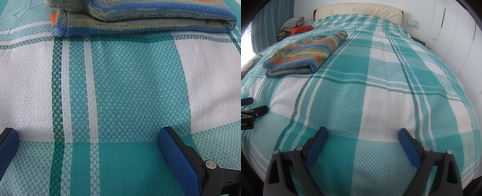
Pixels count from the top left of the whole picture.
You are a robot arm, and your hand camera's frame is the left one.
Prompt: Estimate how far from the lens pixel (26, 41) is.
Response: I'd estimate 11.0 centimeters.

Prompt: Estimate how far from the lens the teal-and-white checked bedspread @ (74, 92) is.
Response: I'd estimate 10.3 centimeters.

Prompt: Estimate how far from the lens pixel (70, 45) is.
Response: I'd estimate 11.4 centimeters.

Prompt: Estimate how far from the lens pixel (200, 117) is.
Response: I'd estimate 10.6 centimeters.

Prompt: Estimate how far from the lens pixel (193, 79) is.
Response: I'd estimate 11.2 centimeters.

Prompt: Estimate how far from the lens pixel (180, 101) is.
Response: I'd estimate 10.9 centimeters.

